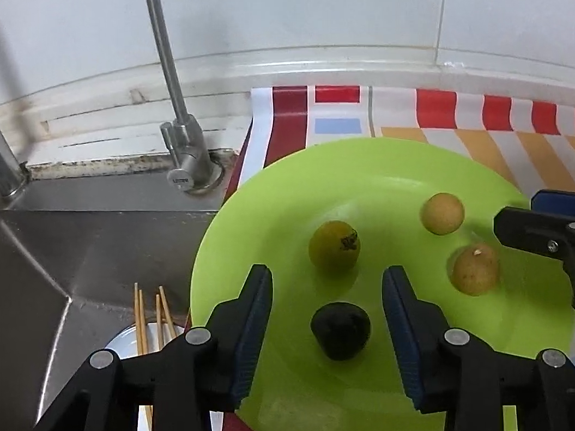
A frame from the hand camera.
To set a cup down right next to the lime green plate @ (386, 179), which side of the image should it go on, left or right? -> right
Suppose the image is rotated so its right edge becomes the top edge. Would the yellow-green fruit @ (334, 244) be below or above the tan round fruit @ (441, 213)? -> below
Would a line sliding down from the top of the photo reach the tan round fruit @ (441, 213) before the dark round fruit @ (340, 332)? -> yes
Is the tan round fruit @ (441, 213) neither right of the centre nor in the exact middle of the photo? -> no
